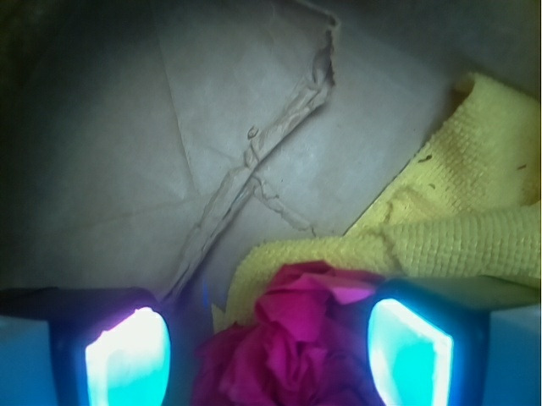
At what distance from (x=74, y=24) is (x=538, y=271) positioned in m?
0.17

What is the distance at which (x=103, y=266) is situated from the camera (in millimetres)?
94

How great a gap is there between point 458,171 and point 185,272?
10.1 centimetres

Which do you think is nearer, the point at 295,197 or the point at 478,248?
the point at 478,248

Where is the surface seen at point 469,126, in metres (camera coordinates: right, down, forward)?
(0.069, -0.026, 0.086)

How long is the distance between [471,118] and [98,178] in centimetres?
12.7

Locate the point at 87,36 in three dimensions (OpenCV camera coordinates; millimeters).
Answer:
(-64, -64, 99)

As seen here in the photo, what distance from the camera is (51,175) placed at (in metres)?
0.10

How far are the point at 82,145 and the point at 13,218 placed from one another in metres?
0.04

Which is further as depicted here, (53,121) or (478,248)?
(53,121)

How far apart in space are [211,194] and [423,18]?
3.82 inches

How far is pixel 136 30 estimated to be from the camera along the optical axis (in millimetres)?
99

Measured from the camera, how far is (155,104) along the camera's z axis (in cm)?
9.8

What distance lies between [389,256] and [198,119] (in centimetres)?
7.7

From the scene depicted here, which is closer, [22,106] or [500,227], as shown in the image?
[500,227]

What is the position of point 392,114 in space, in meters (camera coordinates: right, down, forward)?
(0.050, -0.034, 0.101)

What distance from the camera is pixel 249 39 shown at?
0.10 meters

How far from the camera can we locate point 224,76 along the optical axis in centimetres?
9.8

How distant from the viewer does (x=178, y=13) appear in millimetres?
98

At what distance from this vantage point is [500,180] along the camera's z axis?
0.09m

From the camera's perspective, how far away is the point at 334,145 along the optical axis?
0.328 ft
